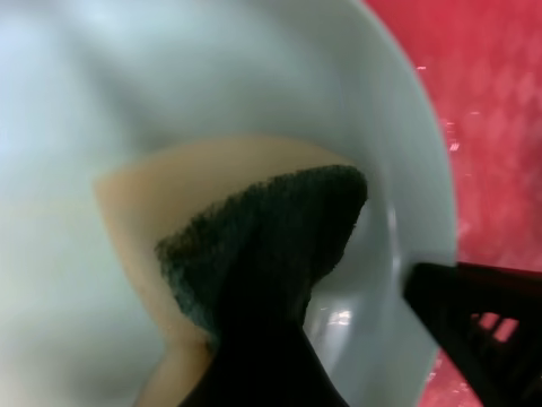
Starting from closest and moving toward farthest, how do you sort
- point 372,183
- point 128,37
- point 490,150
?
point 128,37, point 372,183, point 490,150

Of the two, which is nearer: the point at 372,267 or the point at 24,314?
the point at 24,314

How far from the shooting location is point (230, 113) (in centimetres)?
9.6

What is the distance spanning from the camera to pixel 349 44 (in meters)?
0.100

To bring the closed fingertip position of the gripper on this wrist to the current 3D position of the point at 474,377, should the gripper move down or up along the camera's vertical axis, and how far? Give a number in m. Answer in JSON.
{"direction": "down", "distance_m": 0.020}

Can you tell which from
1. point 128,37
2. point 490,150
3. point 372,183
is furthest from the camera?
point 490,150

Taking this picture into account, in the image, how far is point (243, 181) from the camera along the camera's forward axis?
93 mm

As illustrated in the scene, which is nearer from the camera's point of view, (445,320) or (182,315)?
(182,315)

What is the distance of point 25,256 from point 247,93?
6.5 cm

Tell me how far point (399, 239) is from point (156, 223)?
81 millimetres

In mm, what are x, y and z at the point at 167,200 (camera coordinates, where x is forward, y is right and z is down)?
(90, -26, -1)

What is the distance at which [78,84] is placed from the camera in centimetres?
7.8

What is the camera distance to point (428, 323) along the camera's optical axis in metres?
0.125

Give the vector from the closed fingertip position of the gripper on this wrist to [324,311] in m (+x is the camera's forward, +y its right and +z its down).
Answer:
(0.033, 0.021, 0.004)

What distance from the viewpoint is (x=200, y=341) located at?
100mm

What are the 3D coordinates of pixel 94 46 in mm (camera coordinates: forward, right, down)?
(77, -38, -33)

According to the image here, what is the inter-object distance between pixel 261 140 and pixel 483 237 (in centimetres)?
13.2

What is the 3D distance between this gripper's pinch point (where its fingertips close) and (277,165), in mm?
44

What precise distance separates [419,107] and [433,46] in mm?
38

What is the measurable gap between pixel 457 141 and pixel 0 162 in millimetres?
153

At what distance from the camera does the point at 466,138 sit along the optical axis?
0.152 meters

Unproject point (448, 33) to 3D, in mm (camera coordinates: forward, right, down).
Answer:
(133, 65, -62)

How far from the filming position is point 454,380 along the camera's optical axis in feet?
0.612

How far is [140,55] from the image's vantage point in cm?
8.3

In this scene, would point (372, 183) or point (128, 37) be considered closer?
point (128, 37)

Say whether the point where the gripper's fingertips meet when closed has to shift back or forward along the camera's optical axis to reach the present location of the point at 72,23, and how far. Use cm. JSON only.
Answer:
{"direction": "back", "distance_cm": 2.0}

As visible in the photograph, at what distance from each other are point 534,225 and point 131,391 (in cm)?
20.8
